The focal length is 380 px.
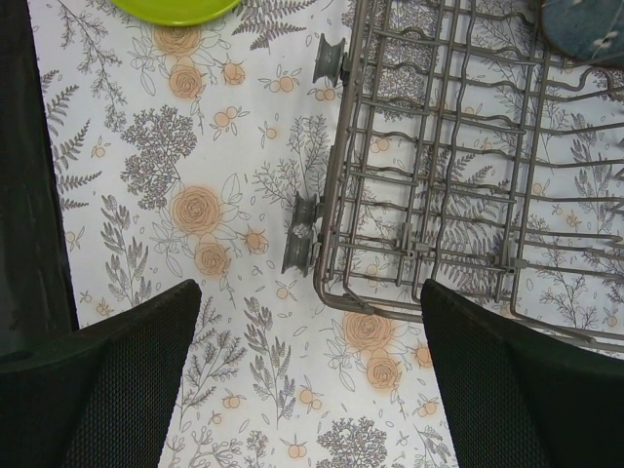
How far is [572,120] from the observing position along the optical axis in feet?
1.075

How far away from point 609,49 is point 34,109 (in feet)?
1.523

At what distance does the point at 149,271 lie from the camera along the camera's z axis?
312 mm

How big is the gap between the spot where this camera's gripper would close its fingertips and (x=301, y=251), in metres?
0.074

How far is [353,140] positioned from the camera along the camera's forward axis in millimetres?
313

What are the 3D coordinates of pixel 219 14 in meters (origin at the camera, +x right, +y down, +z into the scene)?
(-0.075, -0.181, 0.306)

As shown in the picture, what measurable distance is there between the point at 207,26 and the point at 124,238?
0.186m

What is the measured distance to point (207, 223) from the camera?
314 millimetres

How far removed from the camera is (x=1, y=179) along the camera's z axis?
1.002ft

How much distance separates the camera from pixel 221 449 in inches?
12.48

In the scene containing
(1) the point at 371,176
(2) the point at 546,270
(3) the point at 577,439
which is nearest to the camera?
(3) the point at 577,439

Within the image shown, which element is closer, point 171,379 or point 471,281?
point 171,379

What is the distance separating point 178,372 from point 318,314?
0.202 m

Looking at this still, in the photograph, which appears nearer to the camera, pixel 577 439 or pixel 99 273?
pixel 577 439

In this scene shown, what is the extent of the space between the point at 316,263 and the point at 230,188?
126mm

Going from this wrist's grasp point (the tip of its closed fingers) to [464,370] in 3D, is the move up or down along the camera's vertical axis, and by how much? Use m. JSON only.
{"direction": "down", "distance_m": 0.017}

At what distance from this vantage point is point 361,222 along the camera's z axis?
319 millimetres

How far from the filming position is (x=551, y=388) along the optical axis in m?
0.066

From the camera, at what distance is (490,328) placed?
93mm

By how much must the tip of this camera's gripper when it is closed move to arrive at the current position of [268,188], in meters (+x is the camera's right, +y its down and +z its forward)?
(-0.035, -0.060, 0.167)

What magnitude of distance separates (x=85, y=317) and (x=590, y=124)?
0.458 meters

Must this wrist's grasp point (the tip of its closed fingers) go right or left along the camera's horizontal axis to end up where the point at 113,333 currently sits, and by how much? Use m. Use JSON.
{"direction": "left", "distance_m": 0.046}

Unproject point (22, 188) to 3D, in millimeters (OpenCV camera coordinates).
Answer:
(-234, -40, 306)

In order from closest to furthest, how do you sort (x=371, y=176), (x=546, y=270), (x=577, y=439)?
(x=577, y=439) < (x=371, y=176) < (x=546, y=270)

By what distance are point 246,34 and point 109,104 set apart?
125 mm

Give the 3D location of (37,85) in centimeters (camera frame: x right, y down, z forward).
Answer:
(-22.2, -12.4, 30.6)
